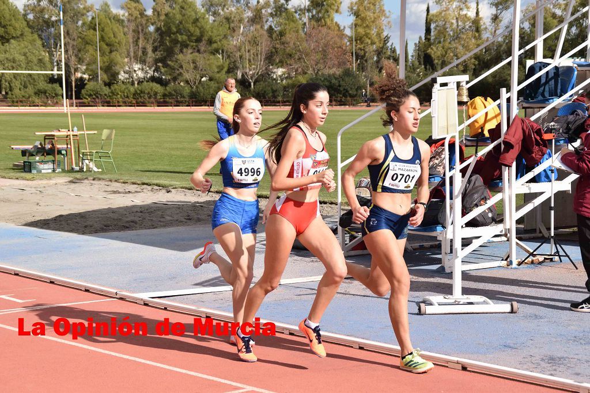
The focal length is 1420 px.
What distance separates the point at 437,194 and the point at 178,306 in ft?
17.9

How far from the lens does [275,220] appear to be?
1002 centimetres

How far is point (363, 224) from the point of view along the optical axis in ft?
33.4

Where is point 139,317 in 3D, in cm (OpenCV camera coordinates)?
(-137, 106, 1251)

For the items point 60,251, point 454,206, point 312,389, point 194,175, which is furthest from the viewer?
point 60,251

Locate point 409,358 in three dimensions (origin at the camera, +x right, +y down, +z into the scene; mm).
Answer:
(767, 1081, 9490)

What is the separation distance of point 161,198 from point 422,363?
62.6 ft

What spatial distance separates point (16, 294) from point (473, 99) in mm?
6781

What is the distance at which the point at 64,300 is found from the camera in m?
13.7

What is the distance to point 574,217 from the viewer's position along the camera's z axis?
2124 centimetres

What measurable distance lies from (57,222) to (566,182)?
9.51 metres

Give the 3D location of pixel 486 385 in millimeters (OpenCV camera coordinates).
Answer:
(1211, 1202, 9013)

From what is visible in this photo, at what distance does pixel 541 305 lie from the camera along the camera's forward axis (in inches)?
523

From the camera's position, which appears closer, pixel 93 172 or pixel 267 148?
pixel 267 148

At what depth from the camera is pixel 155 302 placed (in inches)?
523

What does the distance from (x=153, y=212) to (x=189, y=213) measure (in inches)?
24.7

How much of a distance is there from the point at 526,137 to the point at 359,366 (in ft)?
22.1

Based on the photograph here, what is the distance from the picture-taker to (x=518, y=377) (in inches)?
364

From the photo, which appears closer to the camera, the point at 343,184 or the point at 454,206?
the point at 343,184

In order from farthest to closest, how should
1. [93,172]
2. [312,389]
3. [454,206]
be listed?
1. [93,172]
2. [454,206]
3. [312,389]

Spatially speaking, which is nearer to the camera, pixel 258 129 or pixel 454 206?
pixel 258 129

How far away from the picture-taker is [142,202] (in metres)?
27.0

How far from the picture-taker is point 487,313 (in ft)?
41.6
